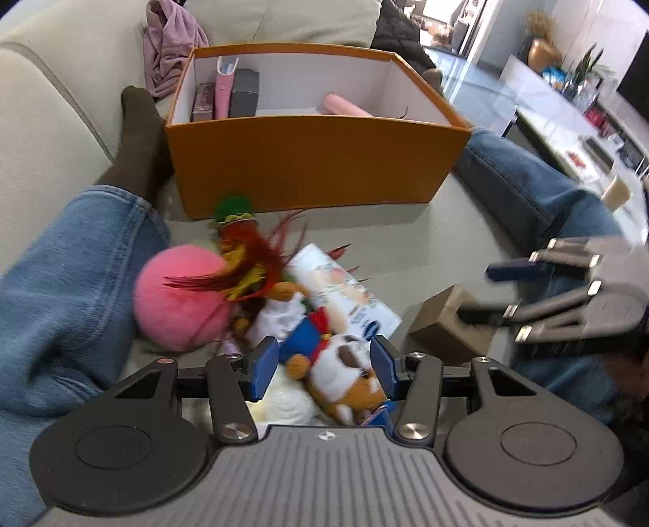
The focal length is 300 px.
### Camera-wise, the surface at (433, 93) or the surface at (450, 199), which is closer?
surface at (433, 93)

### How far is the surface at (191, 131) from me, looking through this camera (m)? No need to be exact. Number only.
0.20

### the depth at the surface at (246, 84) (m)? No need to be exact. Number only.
0.31

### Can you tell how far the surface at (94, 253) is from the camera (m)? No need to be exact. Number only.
0.17

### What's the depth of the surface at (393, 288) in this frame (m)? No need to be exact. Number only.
0.29

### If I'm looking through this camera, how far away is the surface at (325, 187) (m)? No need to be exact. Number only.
0.29

